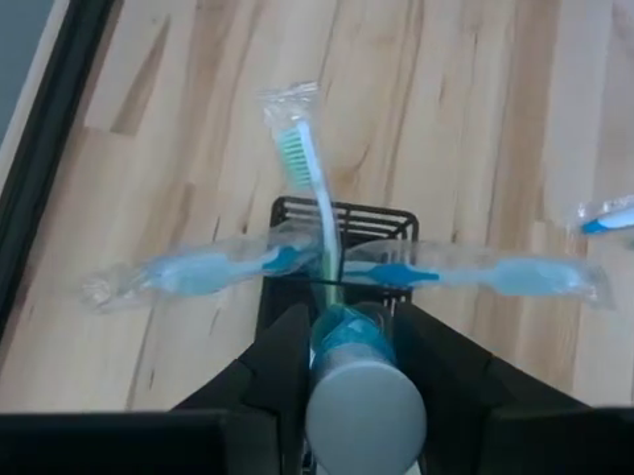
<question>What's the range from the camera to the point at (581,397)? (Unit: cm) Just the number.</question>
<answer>30.6</answer>
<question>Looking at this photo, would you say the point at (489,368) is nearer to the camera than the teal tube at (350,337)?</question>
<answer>yes</answer>
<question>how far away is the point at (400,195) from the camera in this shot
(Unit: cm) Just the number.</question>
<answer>32.4</answer>
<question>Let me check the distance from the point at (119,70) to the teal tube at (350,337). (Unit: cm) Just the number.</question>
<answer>32.2</answer>
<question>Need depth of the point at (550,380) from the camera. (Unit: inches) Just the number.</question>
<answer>12.1</answer>
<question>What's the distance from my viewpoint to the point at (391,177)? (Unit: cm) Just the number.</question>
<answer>32.6</answer>
